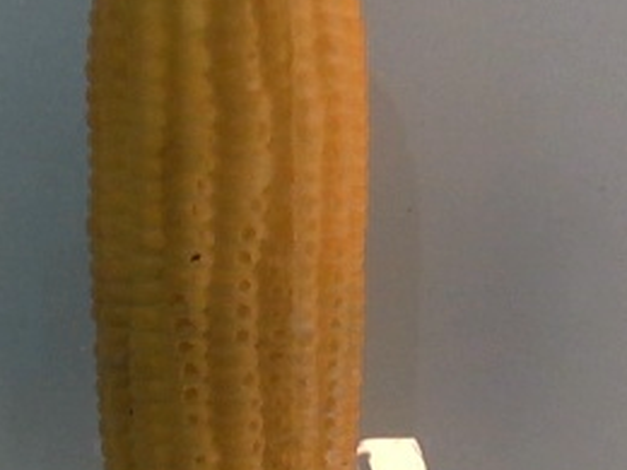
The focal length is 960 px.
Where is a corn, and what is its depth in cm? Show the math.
Location: (227, 34)
Edge pixels: (97, 337), (362, 337)
Size in pixels = 362 − 97 = 265 px
True size ≈ 4.6 cm
Depth = focal length × true size / size in pixels = 960 × 4.6 / 265 = 16.7 cm
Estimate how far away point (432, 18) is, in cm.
20.7
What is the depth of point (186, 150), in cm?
15.5
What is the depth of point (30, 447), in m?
0.210
